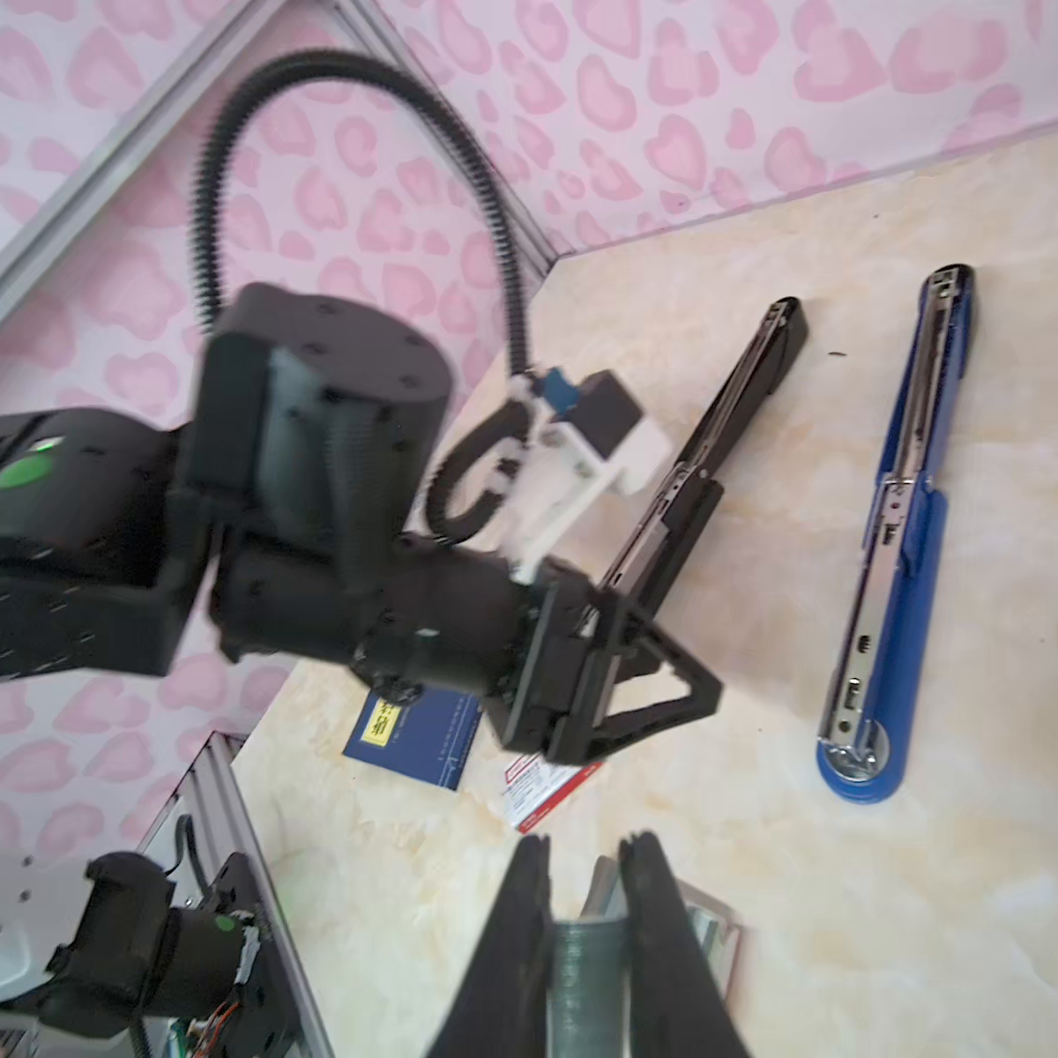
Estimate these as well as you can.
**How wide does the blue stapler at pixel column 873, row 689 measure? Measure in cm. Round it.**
I'd put it at 4 cm.

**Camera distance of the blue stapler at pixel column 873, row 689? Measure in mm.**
The blue stapler at pixel column 873, row 689 sits about 267 mm away.

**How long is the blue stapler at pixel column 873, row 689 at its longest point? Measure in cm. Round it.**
Looks like 29 cm.

